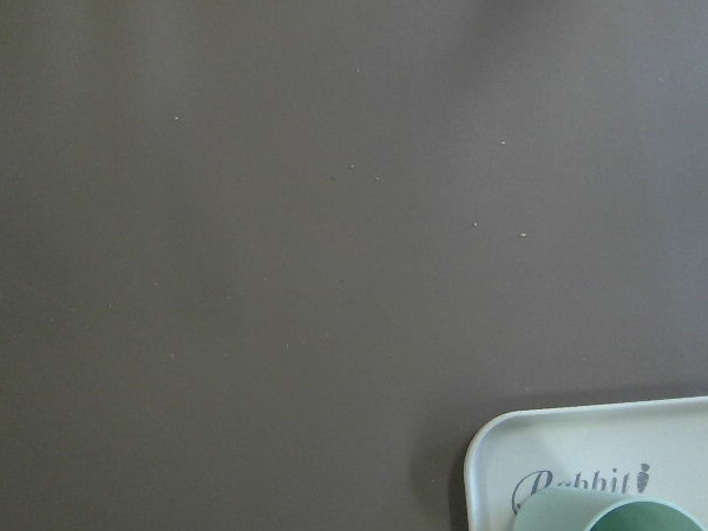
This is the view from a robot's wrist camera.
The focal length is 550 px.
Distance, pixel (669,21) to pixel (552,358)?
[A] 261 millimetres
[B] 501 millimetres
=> A
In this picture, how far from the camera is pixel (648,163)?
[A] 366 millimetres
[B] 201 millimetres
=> A
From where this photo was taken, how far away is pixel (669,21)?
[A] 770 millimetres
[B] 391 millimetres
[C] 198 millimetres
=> B
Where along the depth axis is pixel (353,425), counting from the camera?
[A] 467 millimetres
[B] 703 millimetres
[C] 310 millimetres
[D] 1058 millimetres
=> C
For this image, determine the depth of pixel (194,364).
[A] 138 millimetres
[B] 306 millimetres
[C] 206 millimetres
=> B
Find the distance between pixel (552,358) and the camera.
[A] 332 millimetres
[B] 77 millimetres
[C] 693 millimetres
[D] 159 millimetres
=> A
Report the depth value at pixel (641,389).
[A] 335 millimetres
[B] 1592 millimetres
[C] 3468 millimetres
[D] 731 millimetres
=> A
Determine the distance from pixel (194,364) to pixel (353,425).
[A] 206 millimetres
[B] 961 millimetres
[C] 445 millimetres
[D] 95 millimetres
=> D
